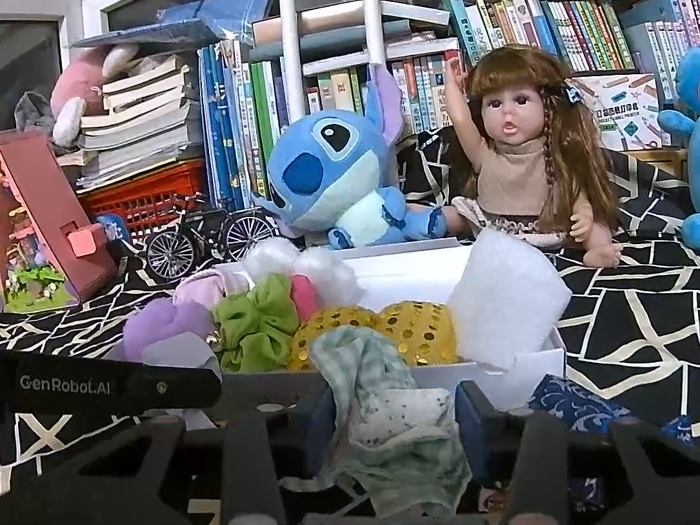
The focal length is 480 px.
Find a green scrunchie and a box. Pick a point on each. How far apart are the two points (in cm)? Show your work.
Green scrunchie: at (255, 322), depth ≈ 32.1 cm
Box: at (624, 101), depth ≈ 52.7 cm
Gap in the image plane ≈ 45.8 cm
Depth gap = 52.7 − 32.1 = 20.6 cm
Total distance = √(gap in the image plane² + depth gap²) = √(45.8² + 20.6²) = 50.2 cm
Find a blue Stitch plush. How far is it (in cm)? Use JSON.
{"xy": [330, 162], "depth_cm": 48.4}
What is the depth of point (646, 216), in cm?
48.5
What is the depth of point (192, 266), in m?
0.603
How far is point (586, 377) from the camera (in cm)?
27.1
